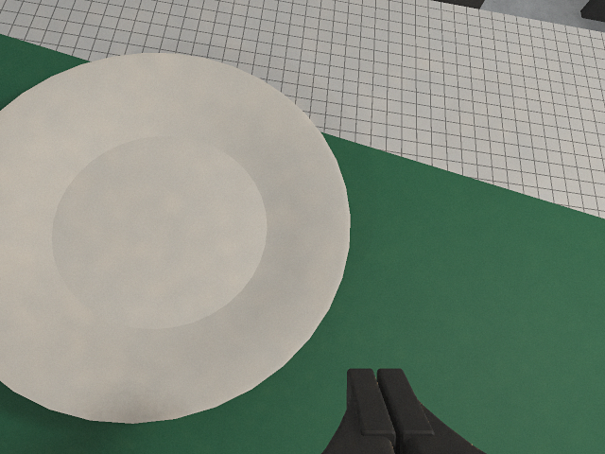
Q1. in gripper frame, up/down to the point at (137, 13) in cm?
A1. 16.5 centimetres up

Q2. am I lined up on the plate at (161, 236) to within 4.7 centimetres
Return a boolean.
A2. false

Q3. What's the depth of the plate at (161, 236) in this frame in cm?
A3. 24.0 centimetres

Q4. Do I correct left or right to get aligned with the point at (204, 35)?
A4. left

